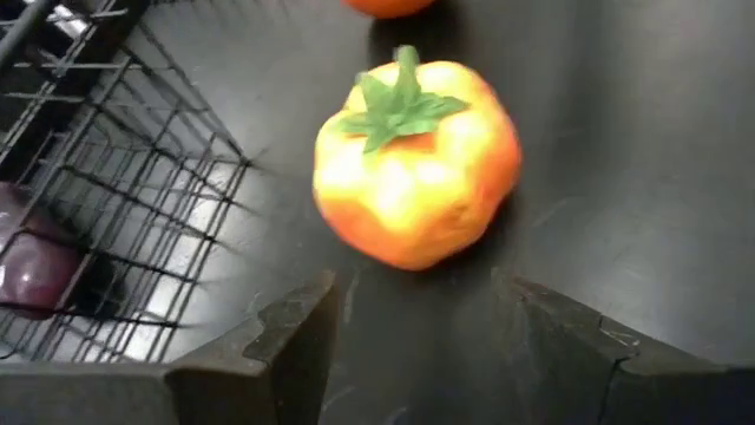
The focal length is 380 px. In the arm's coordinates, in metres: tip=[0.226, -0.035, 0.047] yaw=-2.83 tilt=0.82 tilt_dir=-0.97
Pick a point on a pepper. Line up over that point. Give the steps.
Pepper: pixel (415, 165)
Where the gripper would land: (446, 316)
Gap right in the image ≈ 0.002 m
Gap up in the image ≈ 0.037 m
Image right, in the arm's axes = (cos(yaw), sin(yaw)) = (cos(-2.83), sin(-2.83)) = (-0.952, -0.307)
Image up, in the arm's axes = (-sin(yaw), cos(yaw)) = (0.307, -0.952)
Move = gap right × image right + gap up × image up = 0.002 × (-0.952, -0.307) + 0.037 × (0.307, -0.952) = (0.009, -0.036) m
Goal = tip + move = (0.226, -0.035) + (0.009, -0.036) = (0.235, -0.071) m
Length of the move = √(0.009² + (-0.036)²) = 0.037 m
Lined up already (within 0.02 m)? 0.037 ≥ 0.02, so no
